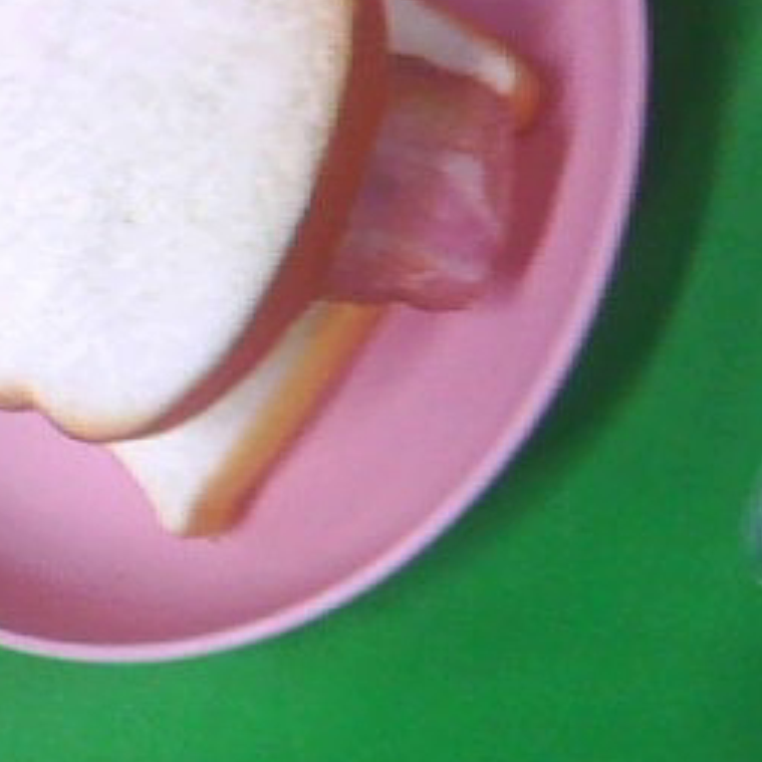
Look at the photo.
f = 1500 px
I'm wondering whether the bacon is less wide than 0.04 metres.
Yes

What size is the bacon along its longest edge? A rough figure will do.
I'd put the bacon at 0.04 metres.

